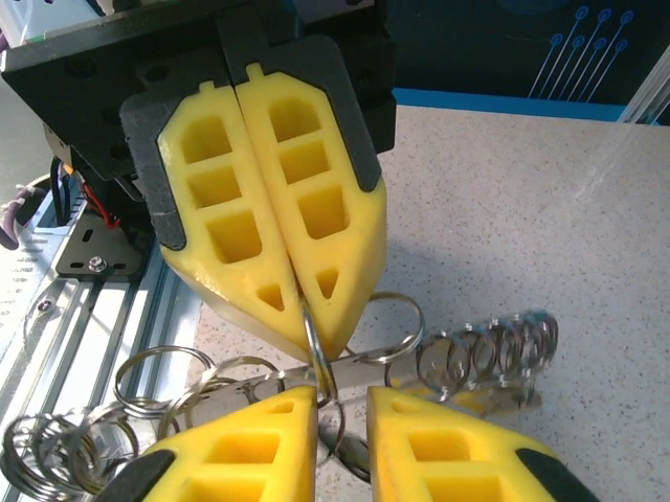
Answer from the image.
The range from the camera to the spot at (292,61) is 3.9 in.
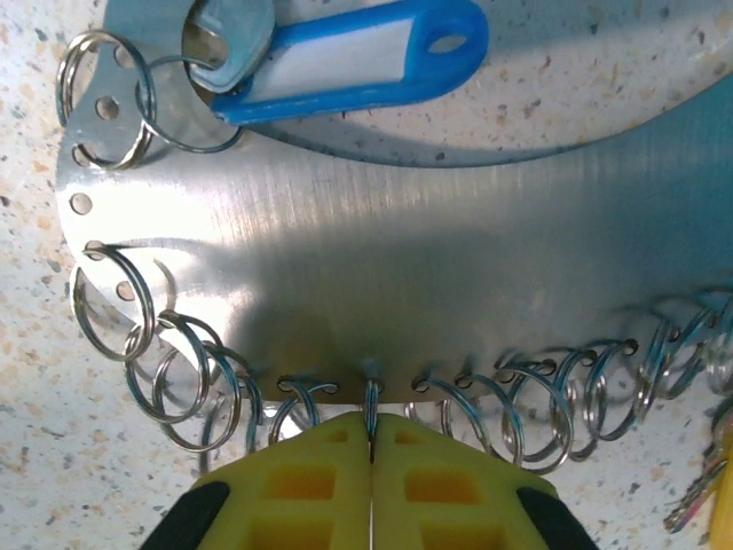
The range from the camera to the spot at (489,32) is 3.3 in.
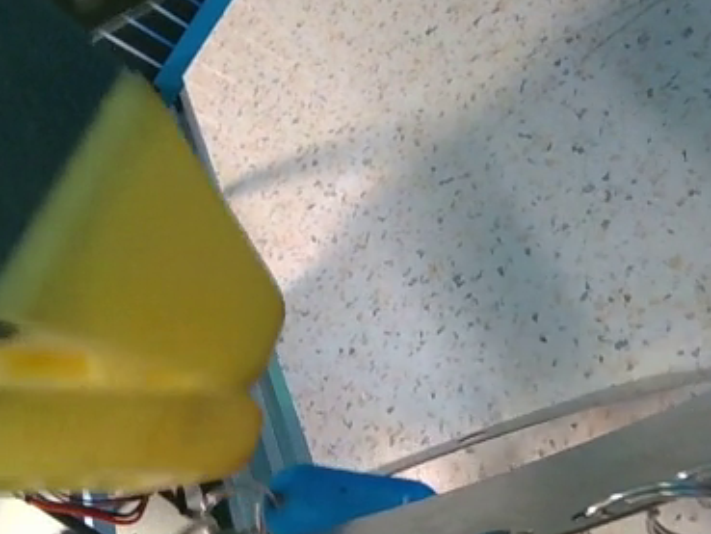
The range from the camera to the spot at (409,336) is 10.5 in.
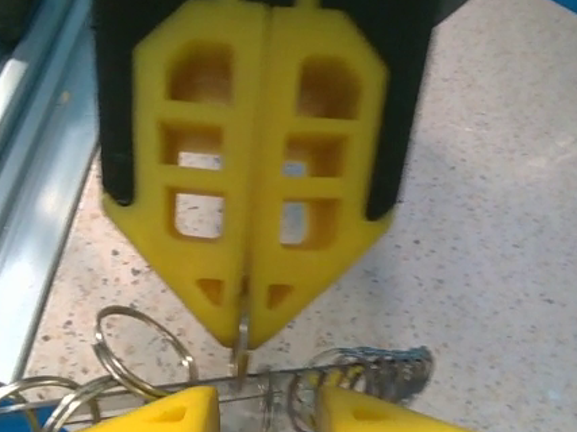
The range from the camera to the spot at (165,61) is 3.1 in.
